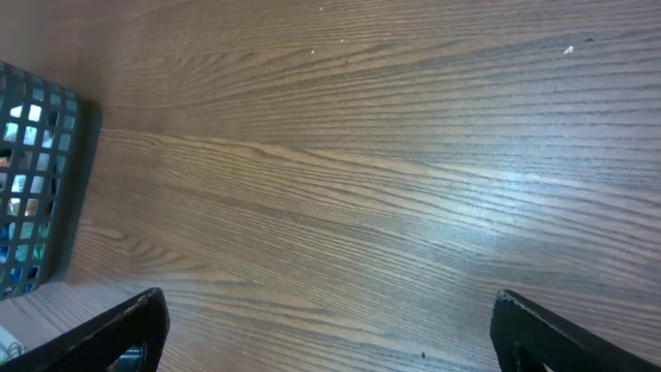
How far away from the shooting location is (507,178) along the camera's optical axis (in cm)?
28.3

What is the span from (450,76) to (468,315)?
0.708 ft

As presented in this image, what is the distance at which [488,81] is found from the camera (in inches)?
11.78

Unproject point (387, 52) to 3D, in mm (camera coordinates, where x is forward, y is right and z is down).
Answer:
(348, 63, -138)

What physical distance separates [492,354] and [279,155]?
0.288m

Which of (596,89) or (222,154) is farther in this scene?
(222,154)

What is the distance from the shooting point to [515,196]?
0.278 m

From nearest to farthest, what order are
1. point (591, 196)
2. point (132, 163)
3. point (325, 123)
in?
1. point (591, 196)
2. point (325, 123)
3. point (132, 163)

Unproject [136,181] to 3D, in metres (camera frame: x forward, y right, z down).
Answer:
(0.522, -0.298, -0.005)

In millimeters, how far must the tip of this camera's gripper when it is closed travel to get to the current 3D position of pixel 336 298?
261

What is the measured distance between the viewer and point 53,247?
56.0 cm

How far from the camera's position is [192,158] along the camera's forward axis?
46.8 cm

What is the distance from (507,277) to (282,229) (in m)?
0.229

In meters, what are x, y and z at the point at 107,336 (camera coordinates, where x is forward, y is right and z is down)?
(0.071, -0.047, 0.032)

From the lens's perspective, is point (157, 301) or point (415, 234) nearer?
point (157, 301)

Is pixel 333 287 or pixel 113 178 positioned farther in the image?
pixel 113 178

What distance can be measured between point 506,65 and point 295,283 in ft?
0.975

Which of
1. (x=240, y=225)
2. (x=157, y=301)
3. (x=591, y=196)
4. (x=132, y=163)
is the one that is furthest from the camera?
(x=132, y=163)

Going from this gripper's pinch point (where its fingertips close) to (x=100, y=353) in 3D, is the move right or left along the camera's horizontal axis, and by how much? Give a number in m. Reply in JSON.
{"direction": "left", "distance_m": 0.047}

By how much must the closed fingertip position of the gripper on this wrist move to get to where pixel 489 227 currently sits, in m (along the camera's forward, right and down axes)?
(0.190, 0.138, 0.002)

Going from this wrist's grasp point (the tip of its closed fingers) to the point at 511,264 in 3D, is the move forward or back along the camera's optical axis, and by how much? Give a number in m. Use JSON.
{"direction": "forward", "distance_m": 0.179}

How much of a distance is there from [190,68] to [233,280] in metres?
0.314

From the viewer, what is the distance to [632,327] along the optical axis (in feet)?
0.772

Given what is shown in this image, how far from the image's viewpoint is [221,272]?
419 millimetres

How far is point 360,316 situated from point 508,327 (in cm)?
26.0

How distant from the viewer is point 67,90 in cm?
55.7

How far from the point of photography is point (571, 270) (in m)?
0.255
